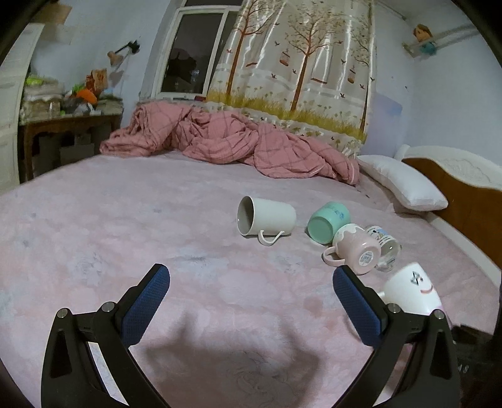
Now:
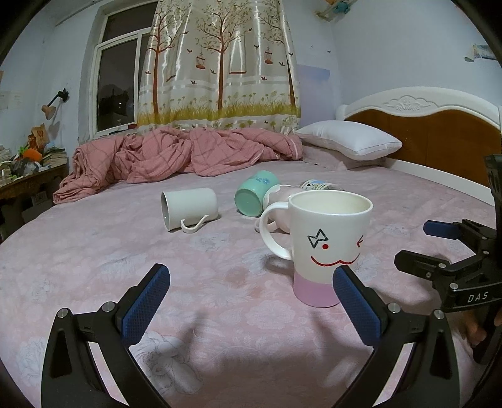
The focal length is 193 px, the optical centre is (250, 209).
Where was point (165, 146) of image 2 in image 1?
[232, 131]
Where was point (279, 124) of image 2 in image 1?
[343, 144]
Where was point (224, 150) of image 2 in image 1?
[289, 154]
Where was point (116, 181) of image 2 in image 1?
[171, 149]
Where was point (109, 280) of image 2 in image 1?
[187, 281]
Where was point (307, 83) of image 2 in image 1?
[380, 112]
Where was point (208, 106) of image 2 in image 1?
[282, 104]
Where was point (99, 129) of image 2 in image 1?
[162, 89]
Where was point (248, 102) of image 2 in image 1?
[322, 113]
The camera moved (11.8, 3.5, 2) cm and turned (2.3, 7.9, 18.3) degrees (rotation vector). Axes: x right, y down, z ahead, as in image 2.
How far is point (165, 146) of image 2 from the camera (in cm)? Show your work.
Same point in image 1: (232, 131)
Lens distortion: too large to triangulate
Depth ≈ 94.3 cm
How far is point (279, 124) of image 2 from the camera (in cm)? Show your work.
Same point in image 1: (343, 144)
Lens distortion: too large to triangulate
Depth ≈ 128.5 cm
